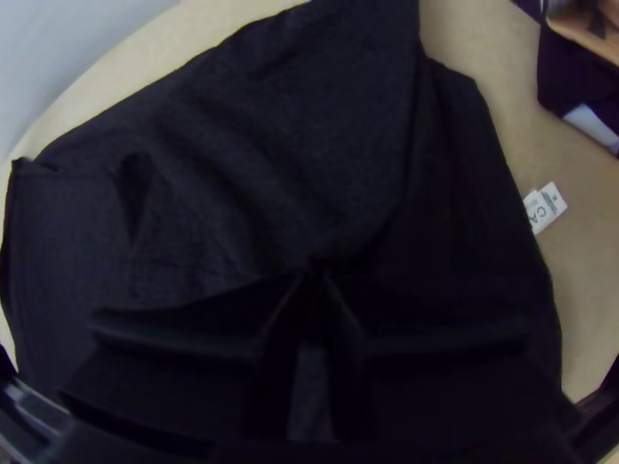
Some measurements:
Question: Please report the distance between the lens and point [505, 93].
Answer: 117 millimetres

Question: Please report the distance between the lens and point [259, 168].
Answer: 148 millimetres

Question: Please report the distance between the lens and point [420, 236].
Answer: 120 millimetres

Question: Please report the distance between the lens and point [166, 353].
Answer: 37 millimetres

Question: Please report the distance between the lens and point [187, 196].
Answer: 162 millimetres

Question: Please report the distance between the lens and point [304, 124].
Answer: 144 millimetres

